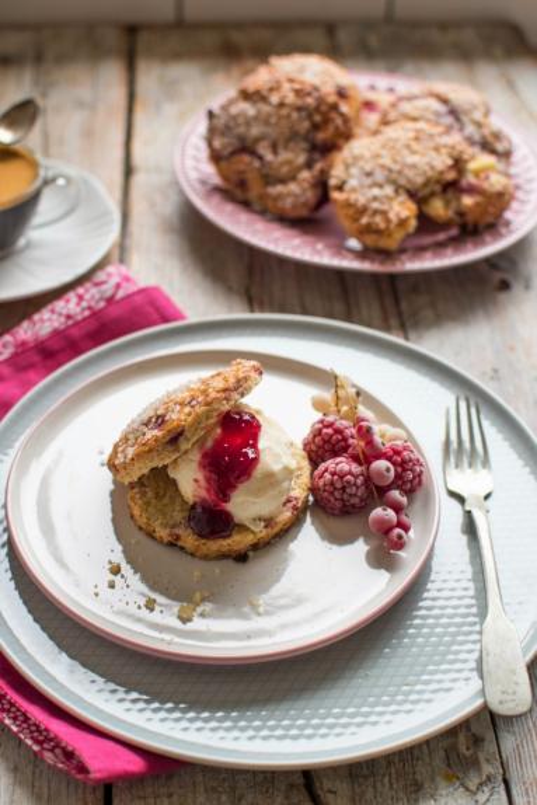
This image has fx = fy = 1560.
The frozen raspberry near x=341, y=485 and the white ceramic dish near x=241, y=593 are 6 centimetres apart.
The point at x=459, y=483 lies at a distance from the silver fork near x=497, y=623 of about 9 centimetres.
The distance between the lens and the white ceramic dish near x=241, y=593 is 64 centimetres.
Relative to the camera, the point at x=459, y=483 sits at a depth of 69 centimetres.
